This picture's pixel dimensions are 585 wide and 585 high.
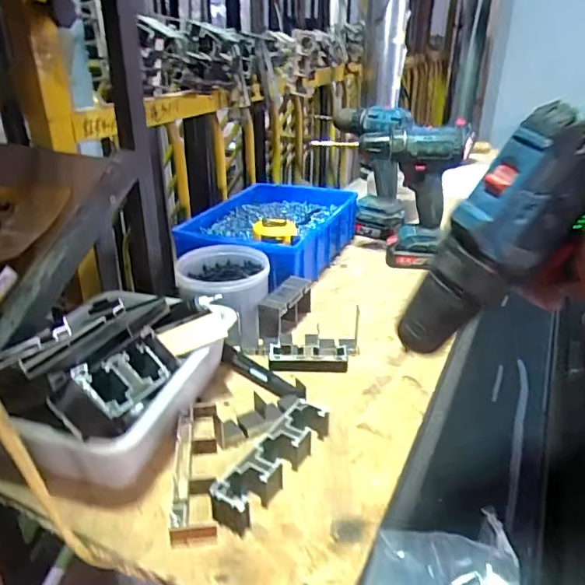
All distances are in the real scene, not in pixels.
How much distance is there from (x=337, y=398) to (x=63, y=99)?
1.737 ft

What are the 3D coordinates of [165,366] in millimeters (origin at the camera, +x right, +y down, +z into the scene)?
(-119, 69, 484)

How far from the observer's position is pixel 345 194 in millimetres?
923

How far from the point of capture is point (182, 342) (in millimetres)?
519

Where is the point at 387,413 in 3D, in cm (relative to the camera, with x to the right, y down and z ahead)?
(9.7, 12.5, 53.3)

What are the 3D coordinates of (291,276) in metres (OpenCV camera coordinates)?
(-0.002, -0.022, 0.701)

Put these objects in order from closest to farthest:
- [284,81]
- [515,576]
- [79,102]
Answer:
[515,576] → [79,102] → [284,81]

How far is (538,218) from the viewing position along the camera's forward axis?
269mm

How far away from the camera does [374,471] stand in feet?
1.51

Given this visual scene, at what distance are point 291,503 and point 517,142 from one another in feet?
1.05

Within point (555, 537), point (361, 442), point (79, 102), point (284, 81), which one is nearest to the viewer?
point (555, 537)

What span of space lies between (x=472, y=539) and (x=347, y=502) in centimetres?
10.1

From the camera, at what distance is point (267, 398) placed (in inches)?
21.75

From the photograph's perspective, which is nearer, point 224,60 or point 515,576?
point 515,576

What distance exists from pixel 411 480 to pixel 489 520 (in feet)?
0.25

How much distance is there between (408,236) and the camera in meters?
0.84

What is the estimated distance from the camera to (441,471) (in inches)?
17.92

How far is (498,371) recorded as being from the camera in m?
0.58

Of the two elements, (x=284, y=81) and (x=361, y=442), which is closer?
(x=361, y=442)

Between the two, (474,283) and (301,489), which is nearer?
(474,283)

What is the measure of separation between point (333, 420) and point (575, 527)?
22.0cm

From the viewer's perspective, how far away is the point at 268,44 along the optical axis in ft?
3.55

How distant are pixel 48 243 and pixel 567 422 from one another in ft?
1.85
